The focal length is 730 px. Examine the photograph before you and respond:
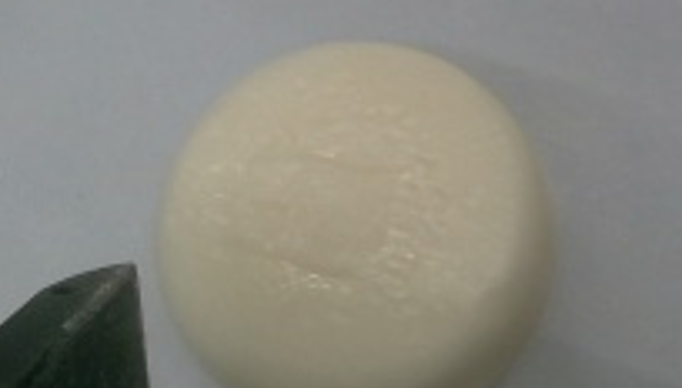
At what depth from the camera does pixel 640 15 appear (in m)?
0.15

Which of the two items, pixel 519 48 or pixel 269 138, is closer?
pixel 269 138

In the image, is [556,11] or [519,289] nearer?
[519,289]

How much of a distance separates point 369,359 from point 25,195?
0.337 feet

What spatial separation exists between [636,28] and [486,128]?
0.06m

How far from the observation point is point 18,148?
0.573ft

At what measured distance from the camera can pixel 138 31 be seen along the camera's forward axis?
0.583ft

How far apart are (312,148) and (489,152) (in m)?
0.03

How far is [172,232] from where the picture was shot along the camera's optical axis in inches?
4.67

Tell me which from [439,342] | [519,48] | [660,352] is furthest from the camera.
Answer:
[519,48]

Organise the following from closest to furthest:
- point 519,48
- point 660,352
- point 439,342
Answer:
point 439,342 < point 660,352 < point 519,48

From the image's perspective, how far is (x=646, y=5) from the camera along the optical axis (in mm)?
148

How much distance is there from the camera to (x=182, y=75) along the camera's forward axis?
0.17 meters

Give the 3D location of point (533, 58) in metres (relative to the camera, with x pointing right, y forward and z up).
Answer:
(0.039, 0.150, 0.027)

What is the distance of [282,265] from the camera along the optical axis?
112mm

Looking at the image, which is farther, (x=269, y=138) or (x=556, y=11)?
(x=556, y=11)

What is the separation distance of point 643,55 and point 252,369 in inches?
3.84

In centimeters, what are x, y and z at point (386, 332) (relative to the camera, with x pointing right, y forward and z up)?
(0.7, 10.5, -2.0)

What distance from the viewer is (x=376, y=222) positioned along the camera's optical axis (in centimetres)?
11.1

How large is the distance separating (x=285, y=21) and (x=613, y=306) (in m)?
0.09

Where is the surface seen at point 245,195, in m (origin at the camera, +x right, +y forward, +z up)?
(-0.015, 0.117, 0.000)

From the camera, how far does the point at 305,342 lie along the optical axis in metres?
0.11

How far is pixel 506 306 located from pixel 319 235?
3.0 centimetres
